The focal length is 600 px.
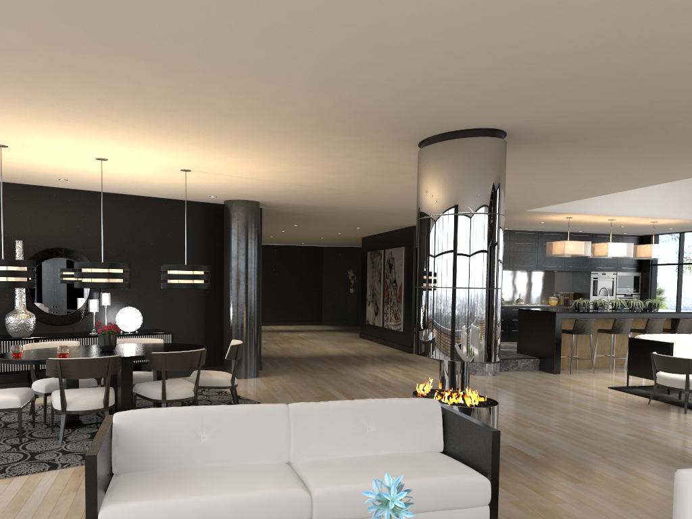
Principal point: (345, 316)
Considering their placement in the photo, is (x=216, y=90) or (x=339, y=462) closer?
(x=339, y=462)

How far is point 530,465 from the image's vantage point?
501 centimetres

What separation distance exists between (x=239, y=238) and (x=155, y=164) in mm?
2770

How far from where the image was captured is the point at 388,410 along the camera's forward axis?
3.62m

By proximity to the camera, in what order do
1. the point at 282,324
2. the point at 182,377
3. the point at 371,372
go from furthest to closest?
the point at 282,324 > the point at 371,372 > the point at 182,377

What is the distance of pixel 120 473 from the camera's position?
10.5 feet

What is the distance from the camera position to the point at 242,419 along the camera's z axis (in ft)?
11.1

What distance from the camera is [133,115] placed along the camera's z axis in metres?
4.46

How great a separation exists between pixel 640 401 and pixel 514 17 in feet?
21.4

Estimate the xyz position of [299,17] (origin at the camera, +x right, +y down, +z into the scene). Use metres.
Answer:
(-0.22, -1.38, 2.76)

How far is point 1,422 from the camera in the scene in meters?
6.18

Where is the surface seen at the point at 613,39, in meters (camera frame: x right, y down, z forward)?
(1.32, -1.37, 2.95)

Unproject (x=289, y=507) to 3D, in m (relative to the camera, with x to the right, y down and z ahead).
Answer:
(-0.27, 0.91, 2.84)

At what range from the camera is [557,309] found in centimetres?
1090

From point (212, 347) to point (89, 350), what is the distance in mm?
3418

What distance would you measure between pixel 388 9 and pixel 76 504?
141 inches

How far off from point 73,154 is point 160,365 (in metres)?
2.25

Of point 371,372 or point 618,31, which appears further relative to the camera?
point 371,372

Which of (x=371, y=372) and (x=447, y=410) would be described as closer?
(x=447, y=410)

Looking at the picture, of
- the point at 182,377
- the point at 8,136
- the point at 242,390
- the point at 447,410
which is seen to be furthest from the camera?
the point at 182,377

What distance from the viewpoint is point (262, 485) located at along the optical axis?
294 cm

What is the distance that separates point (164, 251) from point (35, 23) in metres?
6.27

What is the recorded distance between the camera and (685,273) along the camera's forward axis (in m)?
13.2
